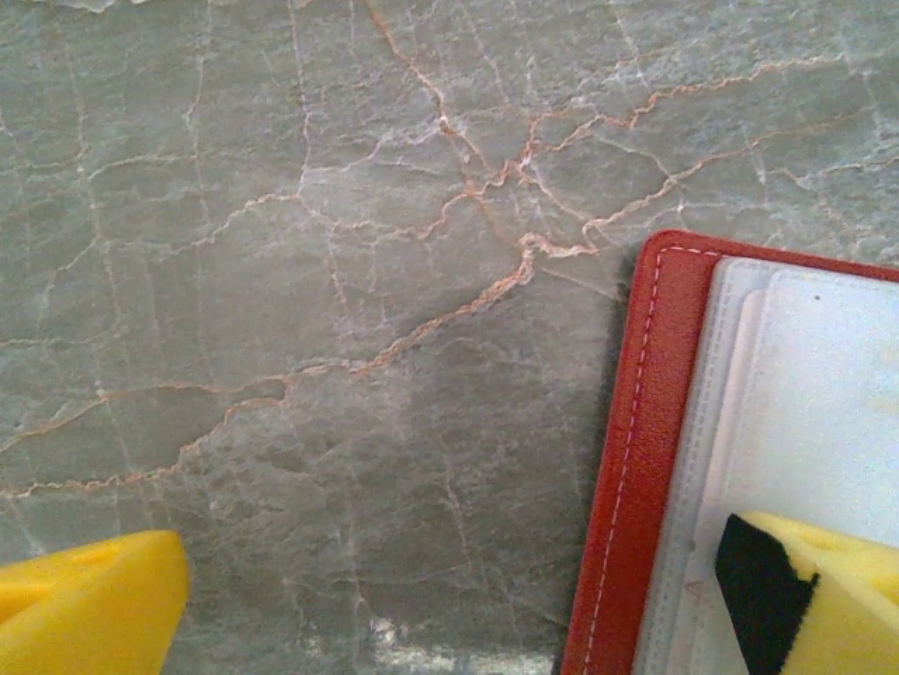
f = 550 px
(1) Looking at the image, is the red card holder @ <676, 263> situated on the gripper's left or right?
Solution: right
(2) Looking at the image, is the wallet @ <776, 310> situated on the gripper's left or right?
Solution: right
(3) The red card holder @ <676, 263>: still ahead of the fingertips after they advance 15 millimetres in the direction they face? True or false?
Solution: True.
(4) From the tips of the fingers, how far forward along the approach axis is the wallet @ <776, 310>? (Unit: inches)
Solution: 0.7
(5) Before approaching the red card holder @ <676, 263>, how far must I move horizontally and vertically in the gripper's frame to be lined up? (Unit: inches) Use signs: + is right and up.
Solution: 1.6, 1.6
